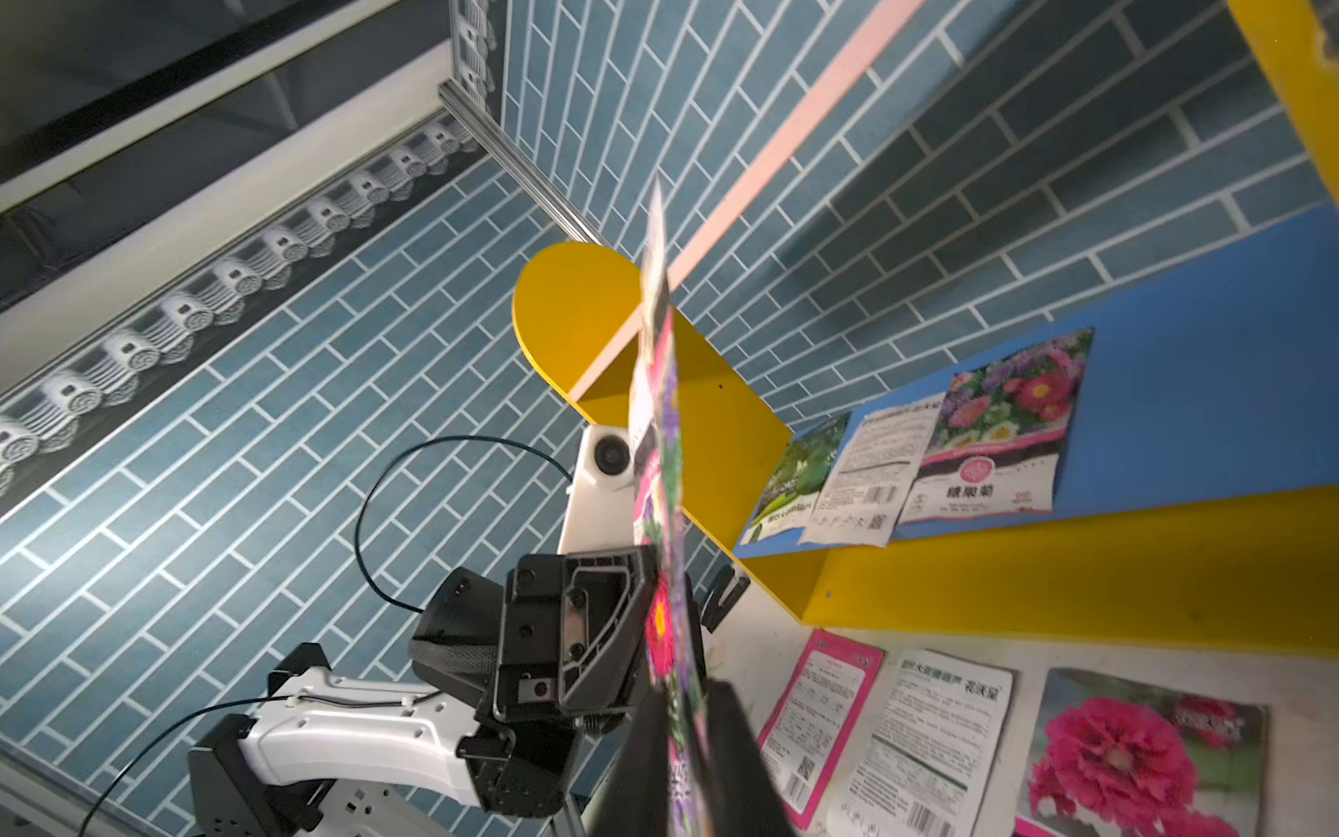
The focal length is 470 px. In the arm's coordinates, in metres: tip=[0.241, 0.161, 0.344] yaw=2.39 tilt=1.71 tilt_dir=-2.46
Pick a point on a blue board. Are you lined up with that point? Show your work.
Blue board: pixel (1206, 411)
Going straight down, the gripper lands: below the picture
Offset right in the picture ≈ 0.224 m
Offset up in the picture ≈ 0.179 m
Picture right, in the arm's axes = (cos(yaw), sin(yaw)) = (cos(2.39), sin(2.39)) = (-0.731, 0.683)
Picture up, in the arm's axes = (-sin(yaw), cos(yaw)) = (-0.683, -0.731)
Move = offset right × picture right + offset up × picture up = 0.224 × (-0.731, 0.683) + 0.179 × (-0.683, -0.731) = (-0.286, 0.022) m
Goal = tip + move = (0.241, 0.161) + (-0.286, 0.022) = (-0.045, 0.183) m
Length of the move = √((-0.286)² + 0.022²) = 0.287 m
Lined up (within 0.02 m)? 0.287 ≥ 0.02, so no
